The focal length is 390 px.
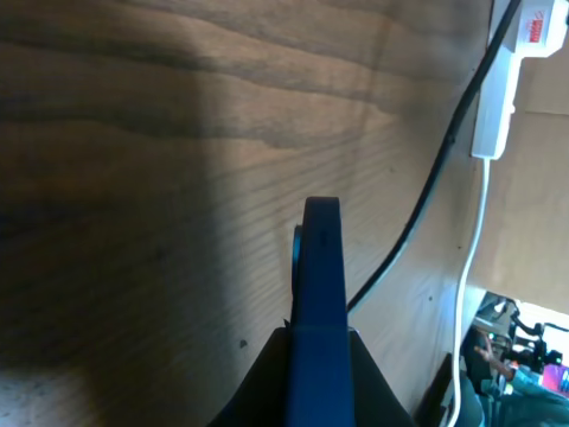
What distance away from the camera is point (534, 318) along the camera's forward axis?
7.008 feet

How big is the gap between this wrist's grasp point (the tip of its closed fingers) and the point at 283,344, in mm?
16

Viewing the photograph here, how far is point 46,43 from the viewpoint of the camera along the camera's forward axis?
7.6 centimetres

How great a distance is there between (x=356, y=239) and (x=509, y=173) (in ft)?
2.118

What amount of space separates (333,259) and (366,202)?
0.391 feet

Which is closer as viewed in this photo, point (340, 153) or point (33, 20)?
point (33, 20)

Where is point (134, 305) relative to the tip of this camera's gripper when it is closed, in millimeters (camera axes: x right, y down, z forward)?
(-47, -10, 10)

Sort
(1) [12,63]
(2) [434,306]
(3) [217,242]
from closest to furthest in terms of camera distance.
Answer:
(1) [12,63] < (3) [217,242] < (2) [434,306]

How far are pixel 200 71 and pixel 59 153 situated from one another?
41mm

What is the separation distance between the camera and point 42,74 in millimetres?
77

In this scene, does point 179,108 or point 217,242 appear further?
point 217,242

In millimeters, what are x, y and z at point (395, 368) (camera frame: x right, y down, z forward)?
(98, 136, 330)

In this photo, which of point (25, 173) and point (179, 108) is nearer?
point (25, 173)

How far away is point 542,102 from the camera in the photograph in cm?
67.8

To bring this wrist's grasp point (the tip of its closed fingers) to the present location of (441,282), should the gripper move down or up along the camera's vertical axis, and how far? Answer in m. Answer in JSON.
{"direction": "down", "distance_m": 0.042}

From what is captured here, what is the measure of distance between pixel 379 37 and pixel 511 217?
747 mm

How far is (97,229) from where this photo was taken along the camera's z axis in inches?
3.63

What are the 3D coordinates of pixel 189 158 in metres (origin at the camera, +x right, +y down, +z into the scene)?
(-0.026, -0.015, 0.108)

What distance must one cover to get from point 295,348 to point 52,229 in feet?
0.185

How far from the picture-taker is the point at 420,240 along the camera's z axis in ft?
1.007

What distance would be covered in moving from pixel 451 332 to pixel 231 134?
0.519 m

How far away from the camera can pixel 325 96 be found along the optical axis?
154mm

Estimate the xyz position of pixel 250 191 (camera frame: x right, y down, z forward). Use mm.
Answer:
(-11, -7, 131)

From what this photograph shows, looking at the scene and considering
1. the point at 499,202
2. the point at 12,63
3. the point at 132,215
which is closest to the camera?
the point at 12,63

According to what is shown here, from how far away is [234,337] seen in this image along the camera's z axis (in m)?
0.141

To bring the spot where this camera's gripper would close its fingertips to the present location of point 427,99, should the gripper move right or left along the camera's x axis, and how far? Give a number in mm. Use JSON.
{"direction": "right", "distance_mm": 88}

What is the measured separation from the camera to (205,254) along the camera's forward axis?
0.121 m
